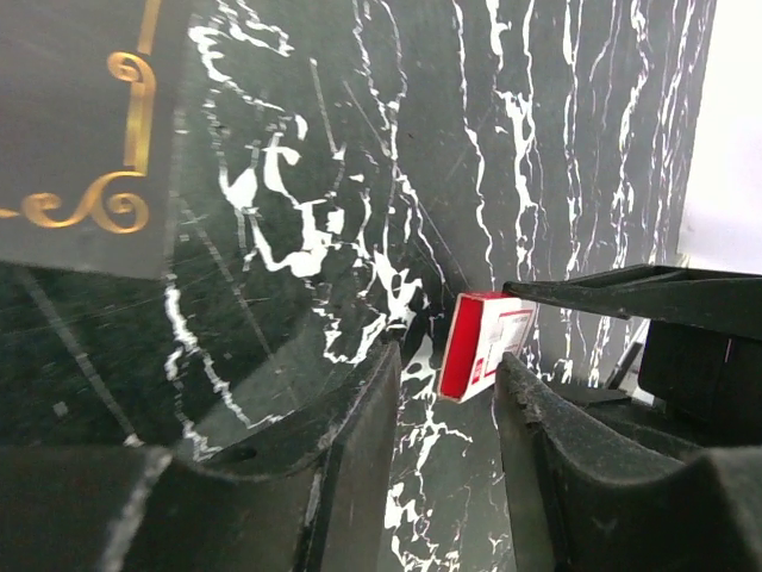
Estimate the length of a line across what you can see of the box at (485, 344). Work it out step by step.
Real span ~ 4.2 cm
Opposite edges: (473, 396), (499, 292)
Apparent span = sqrt((499 - 473)**2 + (396 - 292)**2) = 107 px
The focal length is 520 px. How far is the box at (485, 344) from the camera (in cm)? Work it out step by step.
Distance = focal length * real span / apparent span = 520 * 4.2 / 107 = 20.4 cm
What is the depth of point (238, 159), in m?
0.126
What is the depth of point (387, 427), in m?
0.121
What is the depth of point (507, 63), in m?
0.215
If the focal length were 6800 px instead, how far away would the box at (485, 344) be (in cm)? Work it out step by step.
Distance = focal length * real span / apparent span = 6800 * 4.2 / 107 = 266.9 cm
